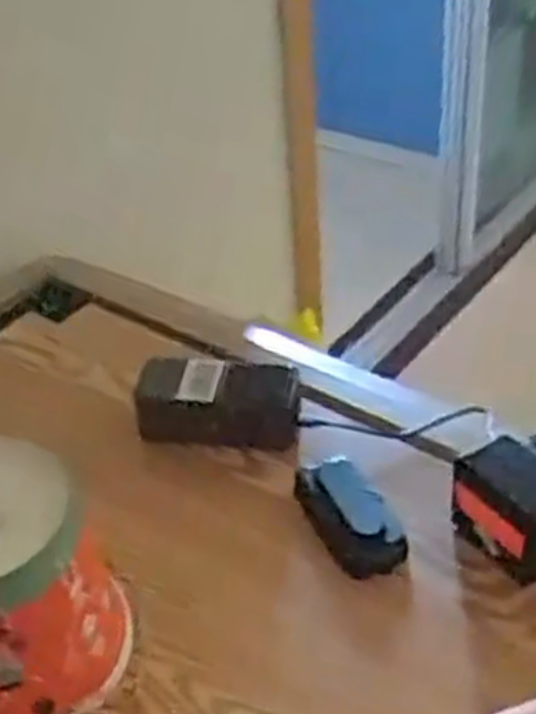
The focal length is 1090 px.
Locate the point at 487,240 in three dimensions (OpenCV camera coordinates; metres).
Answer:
(0.541, -0.285, 2.790)

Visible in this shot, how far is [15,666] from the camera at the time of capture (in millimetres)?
635

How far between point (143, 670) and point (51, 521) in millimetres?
134

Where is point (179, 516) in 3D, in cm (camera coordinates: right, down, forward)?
(-6.8, 12.3, 83.7)

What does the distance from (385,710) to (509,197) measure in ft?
7.343

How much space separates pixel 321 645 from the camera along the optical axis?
737 mm

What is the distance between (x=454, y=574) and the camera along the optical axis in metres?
0.771

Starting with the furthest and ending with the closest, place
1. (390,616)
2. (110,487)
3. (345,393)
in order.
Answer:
1. (345,393)
2. (110,487)
3. (390,616)

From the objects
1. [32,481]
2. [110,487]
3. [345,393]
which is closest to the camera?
[32,481]

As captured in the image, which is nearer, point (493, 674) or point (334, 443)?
point (493, 674)

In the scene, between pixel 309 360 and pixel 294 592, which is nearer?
pixel 294 592

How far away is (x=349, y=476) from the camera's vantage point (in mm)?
833

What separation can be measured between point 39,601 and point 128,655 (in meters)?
0.112

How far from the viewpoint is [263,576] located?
30.79 inches

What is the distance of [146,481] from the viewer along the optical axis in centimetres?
86.3

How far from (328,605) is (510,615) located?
0.124m

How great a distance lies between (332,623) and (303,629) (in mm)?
21

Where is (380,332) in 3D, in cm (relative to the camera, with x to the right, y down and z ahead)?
(26.3, -5.5, 260.0)

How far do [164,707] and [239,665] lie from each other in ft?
0.192

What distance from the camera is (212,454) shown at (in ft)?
2.896

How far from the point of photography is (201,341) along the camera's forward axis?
1022 millimetres

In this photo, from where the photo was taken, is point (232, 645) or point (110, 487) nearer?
point (232, 645)

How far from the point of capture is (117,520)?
82.2cm
